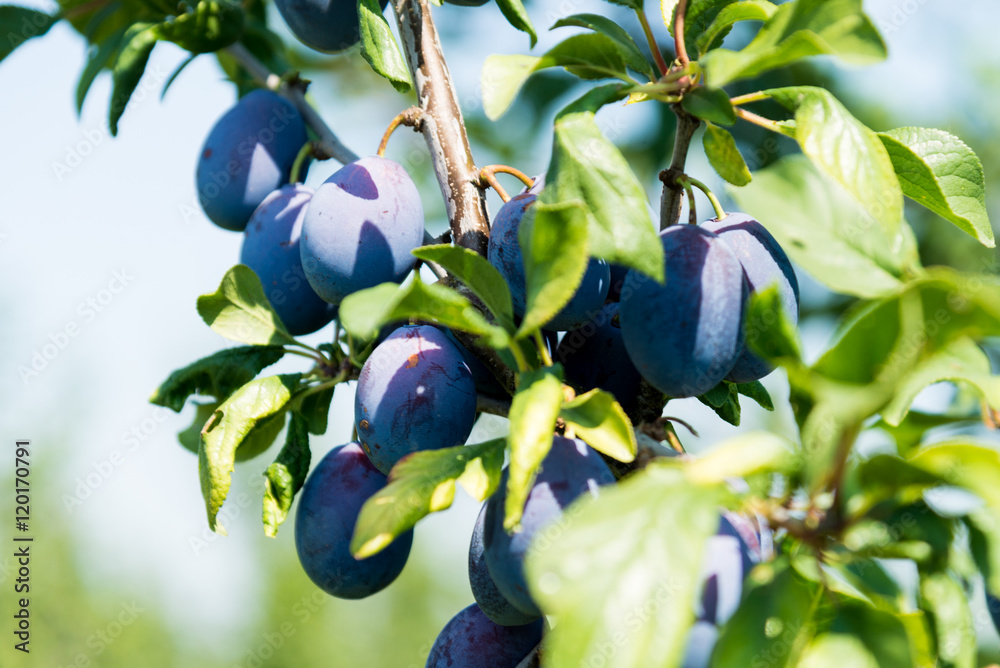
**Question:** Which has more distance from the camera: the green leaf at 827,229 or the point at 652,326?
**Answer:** The point at 652,326.

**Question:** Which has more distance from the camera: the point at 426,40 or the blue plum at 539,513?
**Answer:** The point at 426,40.

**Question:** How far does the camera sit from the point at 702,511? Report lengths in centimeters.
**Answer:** 24 centimeters.

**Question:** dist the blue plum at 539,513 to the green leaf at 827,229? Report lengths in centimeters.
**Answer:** 10 centimeters.

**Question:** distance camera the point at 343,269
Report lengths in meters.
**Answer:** 0.38 meters.

